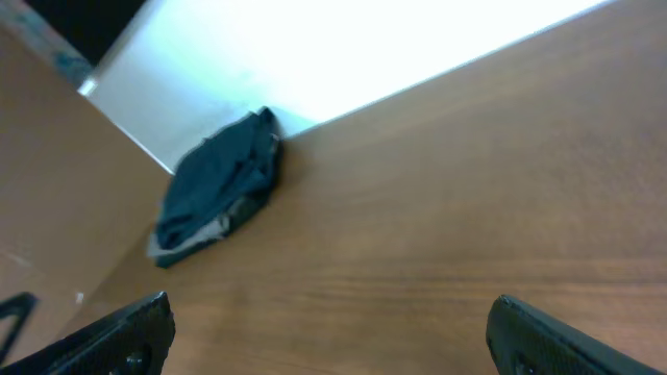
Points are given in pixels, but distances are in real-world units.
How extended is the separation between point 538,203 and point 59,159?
1060 mm

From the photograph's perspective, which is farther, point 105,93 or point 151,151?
point 151,151

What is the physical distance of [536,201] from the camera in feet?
0.934

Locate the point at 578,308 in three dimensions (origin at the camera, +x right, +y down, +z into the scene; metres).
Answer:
(0.156, 0.077, 0.211)

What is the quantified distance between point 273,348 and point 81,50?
953 mm

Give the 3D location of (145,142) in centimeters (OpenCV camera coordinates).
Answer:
(-55.5, -13.2, 100.8)

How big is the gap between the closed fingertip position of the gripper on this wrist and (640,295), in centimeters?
21.2

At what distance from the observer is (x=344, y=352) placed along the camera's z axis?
289mm

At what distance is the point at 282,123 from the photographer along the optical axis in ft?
2.561

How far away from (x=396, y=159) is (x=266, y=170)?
0.245 metres

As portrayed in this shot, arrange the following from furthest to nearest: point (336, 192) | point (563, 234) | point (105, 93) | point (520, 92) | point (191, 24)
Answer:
point (105, 93) → point (191, 24) → point (336, 192) → point (520, 92) → point (563, 234)

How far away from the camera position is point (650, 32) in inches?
13.59

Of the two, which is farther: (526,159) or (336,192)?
(336,192)

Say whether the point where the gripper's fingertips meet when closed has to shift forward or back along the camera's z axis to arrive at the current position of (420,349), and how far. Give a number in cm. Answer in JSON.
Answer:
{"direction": "forward", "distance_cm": 15.8}

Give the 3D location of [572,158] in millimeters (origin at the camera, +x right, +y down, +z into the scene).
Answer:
(212, -24, 293)

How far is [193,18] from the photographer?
0.660 m

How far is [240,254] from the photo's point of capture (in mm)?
528

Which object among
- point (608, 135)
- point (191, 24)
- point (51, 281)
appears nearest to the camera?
point (608, 135)

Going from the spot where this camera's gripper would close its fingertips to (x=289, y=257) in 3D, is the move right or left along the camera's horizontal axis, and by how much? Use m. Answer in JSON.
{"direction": "left", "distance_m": 0.054}

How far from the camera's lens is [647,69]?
1.031 ft

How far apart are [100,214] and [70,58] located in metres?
0.434

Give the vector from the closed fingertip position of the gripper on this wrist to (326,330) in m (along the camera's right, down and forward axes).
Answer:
(-0.003, 0.102, 0.224)

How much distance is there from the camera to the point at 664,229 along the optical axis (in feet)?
0.703

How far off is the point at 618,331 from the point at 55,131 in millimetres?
1142

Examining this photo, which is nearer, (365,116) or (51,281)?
(365,116)

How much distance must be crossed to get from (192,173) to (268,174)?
24.5cm

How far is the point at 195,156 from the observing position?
0.760 metres
